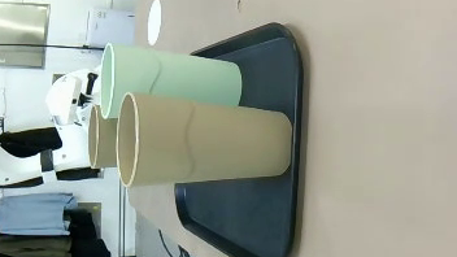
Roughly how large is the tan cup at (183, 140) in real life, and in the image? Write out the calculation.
Real span ≈ 16.9 cm
Opposite edges: (117, 140), (291, 140)
Apparent span = 291 − 117 = 174 px
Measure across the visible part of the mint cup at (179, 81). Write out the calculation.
Real span ≈ 16.6 cm
Opposite edges: (101, 81), (240, 81)
Apparent span = 240 − 101 = 139 px
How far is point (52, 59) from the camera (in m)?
3.94
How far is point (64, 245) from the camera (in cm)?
391.2
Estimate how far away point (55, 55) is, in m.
3.94
